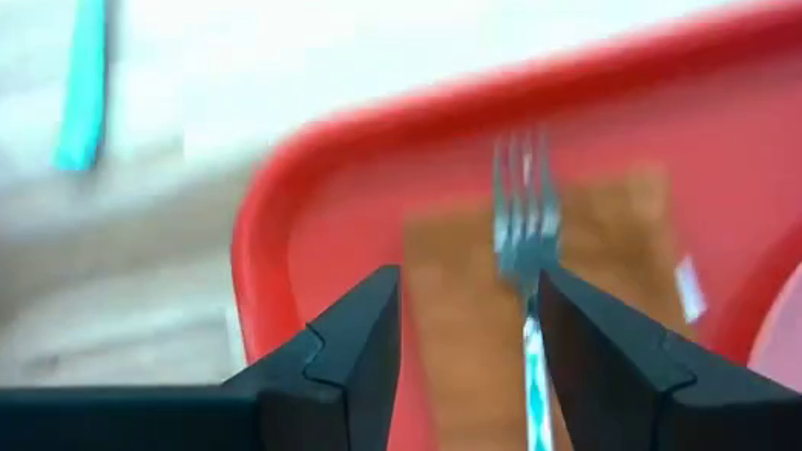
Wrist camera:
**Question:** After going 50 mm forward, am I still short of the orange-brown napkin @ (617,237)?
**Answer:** Yes

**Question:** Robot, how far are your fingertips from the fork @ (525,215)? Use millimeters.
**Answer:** Approximately 125 mm

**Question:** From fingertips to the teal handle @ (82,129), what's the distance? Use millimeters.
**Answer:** Approximately 273 mm

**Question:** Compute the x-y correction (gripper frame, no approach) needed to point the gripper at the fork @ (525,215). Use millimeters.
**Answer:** 33 mm right / 27 mm down

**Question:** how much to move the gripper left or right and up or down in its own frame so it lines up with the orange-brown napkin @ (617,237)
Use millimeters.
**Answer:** 72 mm right / 33 mm down

